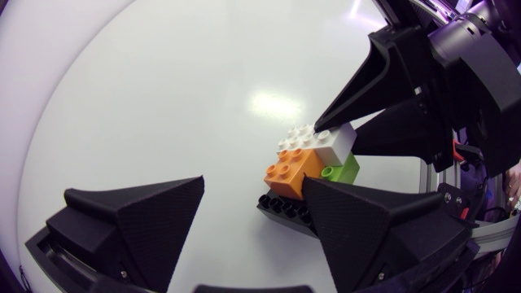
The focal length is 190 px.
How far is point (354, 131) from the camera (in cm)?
12.3
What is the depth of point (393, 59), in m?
0.06
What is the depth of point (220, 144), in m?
0.21
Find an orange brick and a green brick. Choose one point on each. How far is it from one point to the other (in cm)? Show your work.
Orange brick: pixel (299, 162), depth ≈ 11.9 cm
Green brick: pixel (343, 173), depth ≈ 11.1 cm
Gap across the image ≈ 3.1 cm
Depth gap = 11.9 − 11.1 = 0.8 cm
Straight-line distance = √(gap across the image² + depth gap²) = √(3.1² + 0.8²) = 3.2 cm
